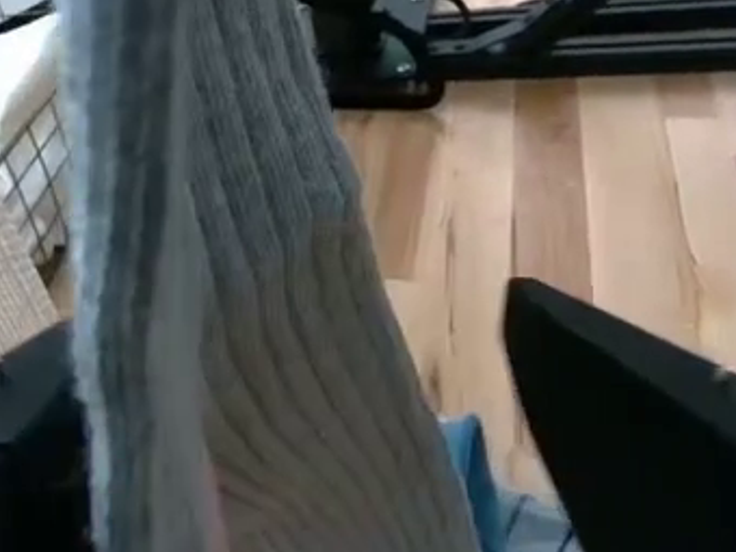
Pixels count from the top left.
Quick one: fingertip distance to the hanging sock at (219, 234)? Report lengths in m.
0.03 m
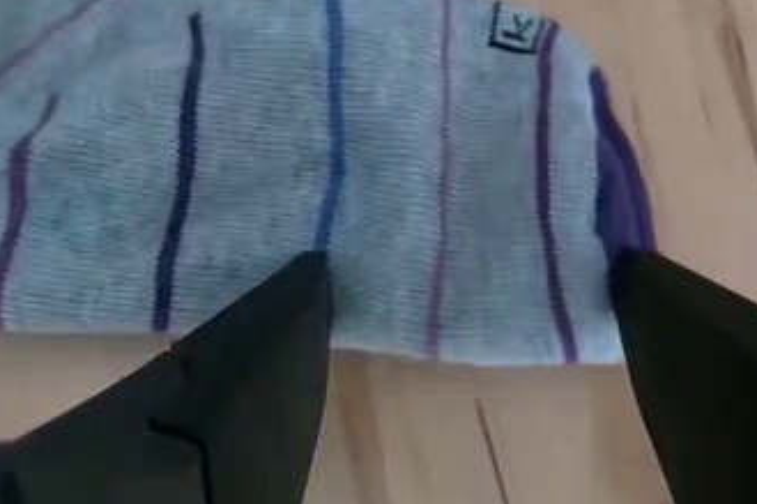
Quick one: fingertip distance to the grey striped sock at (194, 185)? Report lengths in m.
0.05 m
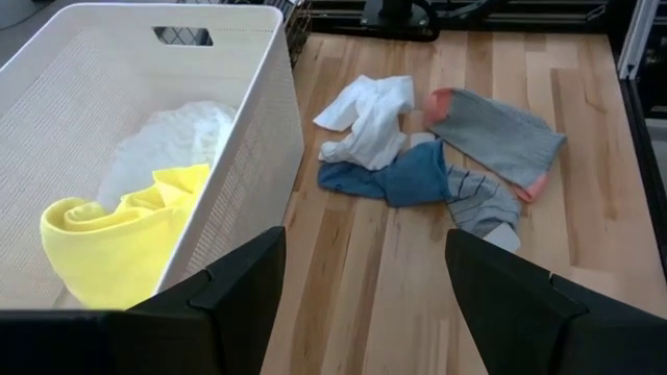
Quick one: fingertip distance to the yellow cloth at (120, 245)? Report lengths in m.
0.28 m
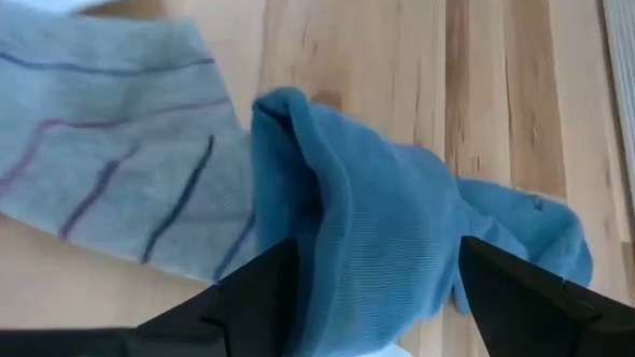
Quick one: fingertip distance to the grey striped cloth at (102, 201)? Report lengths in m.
0.08 m
